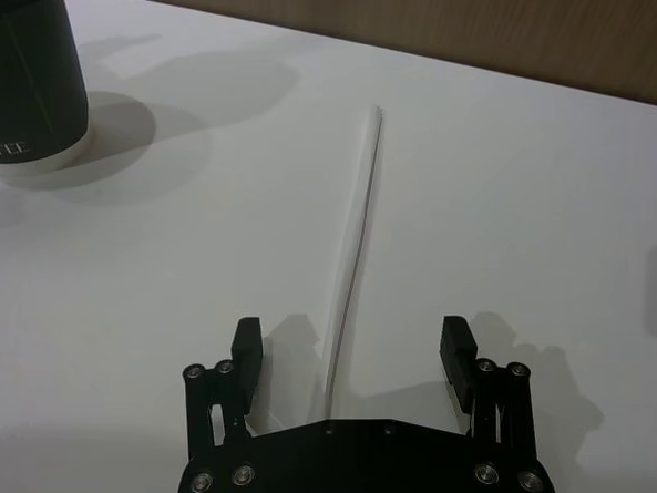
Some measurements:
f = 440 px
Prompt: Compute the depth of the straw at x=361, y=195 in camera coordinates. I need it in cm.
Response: 24.5 centimeters from the camera.

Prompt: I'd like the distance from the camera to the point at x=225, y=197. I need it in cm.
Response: Somewhere near 23.6 centimeters.

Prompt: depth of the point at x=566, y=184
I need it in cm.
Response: Looks like 26.9 centimeters.

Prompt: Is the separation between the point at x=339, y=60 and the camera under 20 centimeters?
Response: nope

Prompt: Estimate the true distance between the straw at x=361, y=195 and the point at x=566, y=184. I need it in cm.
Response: Around 13.2 centimeters, point to point.

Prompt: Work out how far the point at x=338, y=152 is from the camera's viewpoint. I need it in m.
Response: About 0.268 meters.

